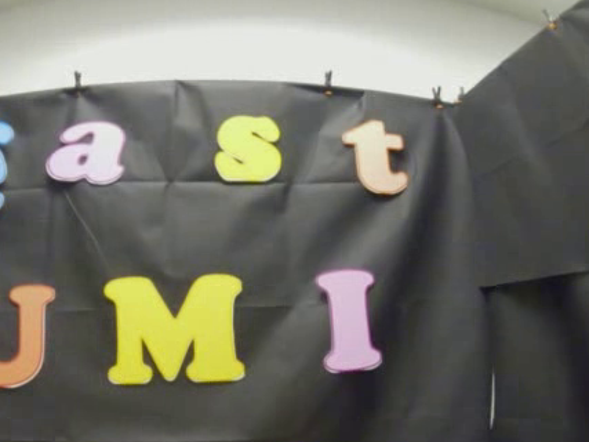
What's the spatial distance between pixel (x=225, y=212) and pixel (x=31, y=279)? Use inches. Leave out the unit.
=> 22.4
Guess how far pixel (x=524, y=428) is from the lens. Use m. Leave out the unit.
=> 0.928
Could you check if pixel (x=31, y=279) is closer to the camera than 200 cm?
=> Yes.
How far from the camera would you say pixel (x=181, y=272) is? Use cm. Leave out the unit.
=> 112.2
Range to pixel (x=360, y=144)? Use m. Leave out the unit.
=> 1.384
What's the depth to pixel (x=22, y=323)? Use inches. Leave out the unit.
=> 38.2
